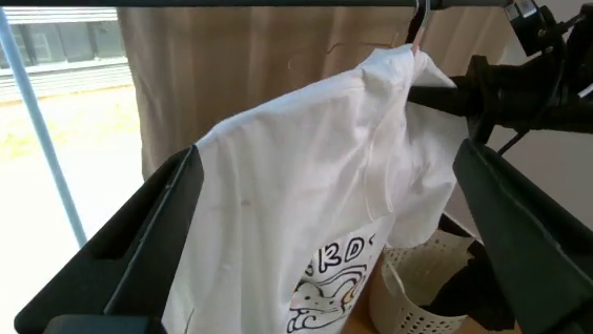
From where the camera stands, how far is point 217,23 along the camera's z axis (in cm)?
61.2

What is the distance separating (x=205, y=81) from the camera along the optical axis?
0.68m

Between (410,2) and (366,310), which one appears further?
(366,310)

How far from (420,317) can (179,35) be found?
1081 mm

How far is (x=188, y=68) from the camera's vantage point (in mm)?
643

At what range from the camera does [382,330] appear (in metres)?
1.29

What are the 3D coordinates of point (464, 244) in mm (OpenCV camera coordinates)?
(669, 308, 1340)

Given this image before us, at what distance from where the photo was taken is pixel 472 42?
3.708 ft

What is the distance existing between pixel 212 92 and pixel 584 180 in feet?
4.55

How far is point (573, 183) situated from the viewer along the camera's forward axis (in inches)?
50.47

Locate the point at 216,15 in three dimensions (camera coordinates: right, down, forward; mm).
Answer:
(-141, -267, 602)

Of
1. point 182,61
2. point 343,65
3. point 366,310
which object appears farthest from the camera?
point 366,310

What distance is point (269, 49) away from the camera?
0.69 m

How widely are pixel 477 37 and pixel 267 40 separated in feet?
2.71

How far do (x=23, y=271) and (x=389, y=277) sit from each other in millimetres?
1106

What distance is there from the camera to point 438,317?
1083 millimetres

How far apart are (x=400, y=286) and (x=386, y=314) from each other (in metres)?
0.19

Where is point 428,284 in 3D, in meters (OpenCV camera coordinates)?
(0.567, 0.503, 1.444)

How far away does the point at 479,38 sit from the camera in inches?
44.97

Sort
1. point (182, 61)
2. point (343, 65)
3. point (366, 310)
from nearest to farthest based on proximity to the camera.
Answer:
point (182, 61), point (343, 65), point (366, 310)

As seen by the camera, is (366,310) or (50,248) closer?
(50,248)

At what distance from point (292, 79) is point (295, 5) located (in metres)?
0.16
